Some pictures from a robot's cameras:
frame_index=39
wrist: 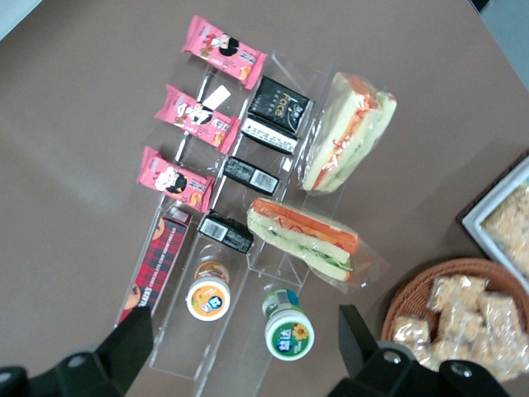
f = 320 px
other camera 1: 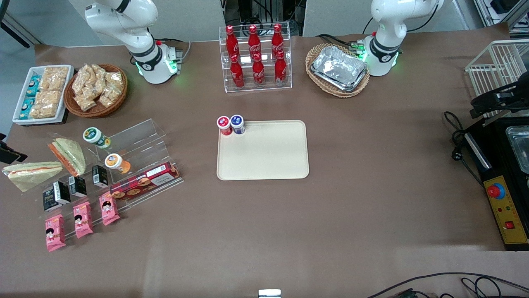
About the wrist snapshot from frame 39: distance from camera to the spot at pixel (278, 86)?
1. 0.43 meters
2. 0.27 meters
1
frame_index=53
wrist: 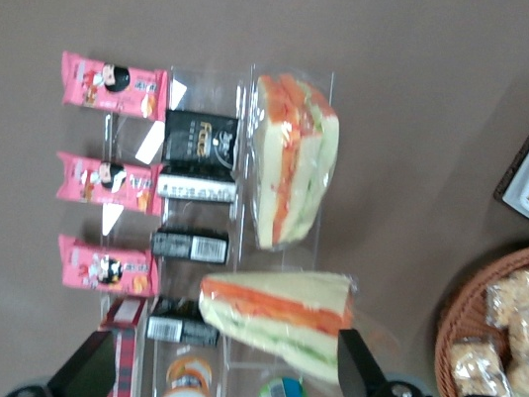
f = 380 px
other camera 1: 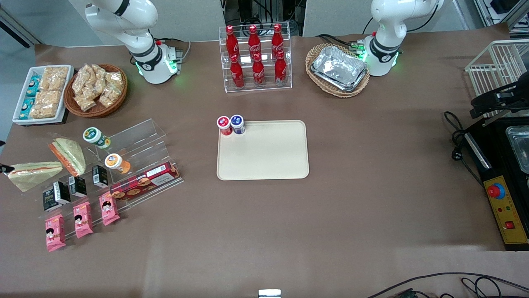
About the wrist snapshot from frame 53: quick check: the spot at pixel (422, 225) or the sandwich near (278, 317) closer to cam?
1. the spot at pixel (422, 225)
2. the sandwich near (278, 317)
2
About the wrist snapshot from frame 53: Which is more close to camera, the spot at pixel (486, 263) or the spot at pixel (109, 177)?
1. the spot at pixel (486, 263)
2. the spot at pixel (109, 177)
2
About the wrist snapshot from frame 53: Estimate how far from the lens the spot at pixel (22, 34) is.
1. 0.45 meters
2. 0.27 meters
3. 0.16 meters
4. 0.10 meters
1
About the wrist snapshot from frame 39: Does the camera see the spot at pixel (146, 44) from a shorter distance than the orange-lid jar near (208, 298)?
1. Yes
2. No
2
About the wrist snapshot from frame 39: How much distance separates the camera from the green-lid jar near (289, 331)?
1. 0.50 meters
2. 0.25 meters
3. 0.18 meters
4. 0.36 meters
4
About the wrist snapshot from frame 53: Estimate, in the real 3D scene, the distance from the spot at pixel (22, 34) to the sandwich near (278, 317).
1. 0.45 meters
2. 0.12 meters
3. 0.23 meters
1
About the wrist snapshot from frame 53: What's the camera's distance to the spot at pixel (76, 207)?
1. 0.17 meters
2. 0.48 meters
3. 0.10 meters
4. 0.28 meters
2
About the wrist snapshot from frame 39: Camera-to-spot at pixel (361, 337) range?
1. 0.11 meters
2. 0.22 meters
1
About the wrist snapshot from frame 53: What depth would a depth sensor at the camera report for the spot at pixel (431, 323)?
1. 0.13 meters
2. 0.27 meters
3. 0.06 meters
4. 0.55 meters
4
